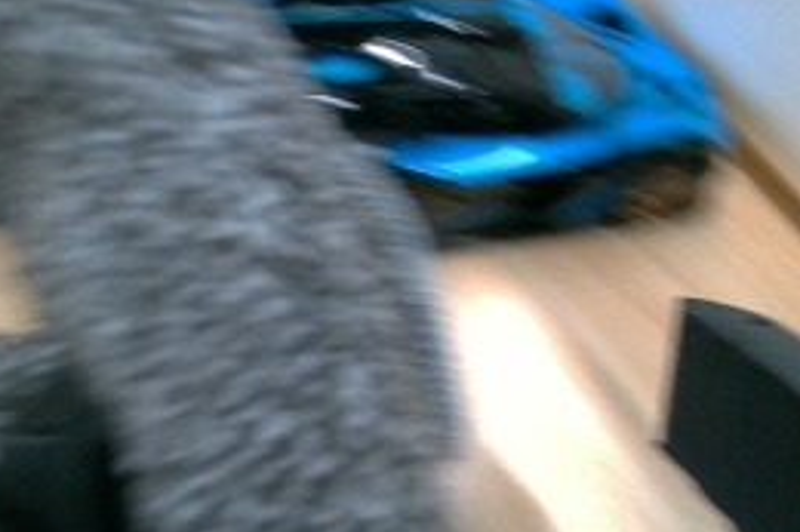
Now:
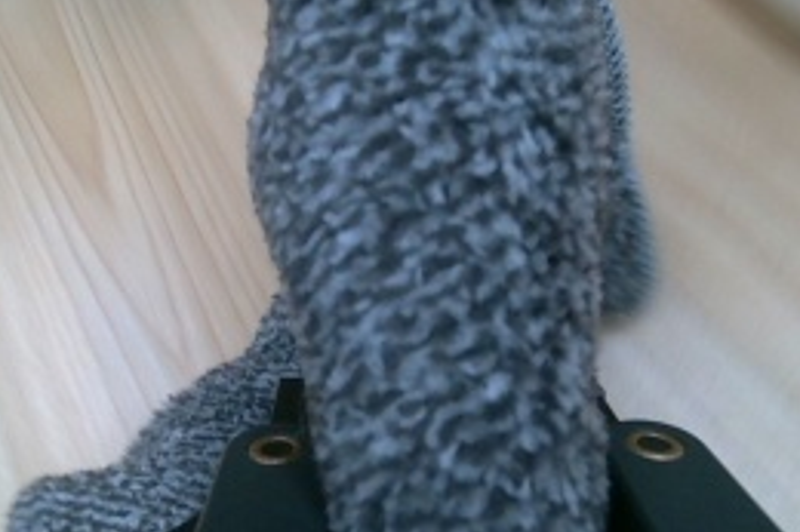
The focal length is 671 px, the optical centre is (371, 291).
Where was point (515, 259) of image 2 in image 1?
moved
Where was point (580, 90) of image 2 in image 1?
moved
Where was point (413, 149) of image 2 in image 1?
moved
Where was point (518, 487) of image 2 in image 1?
moved
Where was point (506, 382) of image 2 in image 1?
moved
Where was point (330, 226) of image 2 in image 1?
moved
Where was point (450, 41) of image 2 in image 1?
moved
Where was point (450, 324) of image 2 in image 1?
moved
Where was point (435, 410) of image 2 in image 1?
moved
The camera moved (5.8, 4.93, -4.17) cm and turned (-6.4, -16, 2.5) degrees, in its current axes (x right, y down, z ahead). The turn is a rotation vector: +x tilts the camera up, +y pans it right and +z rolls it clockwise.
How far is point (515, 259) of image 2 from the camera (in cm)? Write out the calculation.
Same point in image 1: it moved, so can't triangulate
Depth by eye ~ 5.7 cm
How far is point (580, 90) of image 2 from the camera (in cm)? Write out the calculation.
Same point in image 1: it moved, so can't triangulate
Depth by eye ~ 5.8 cm
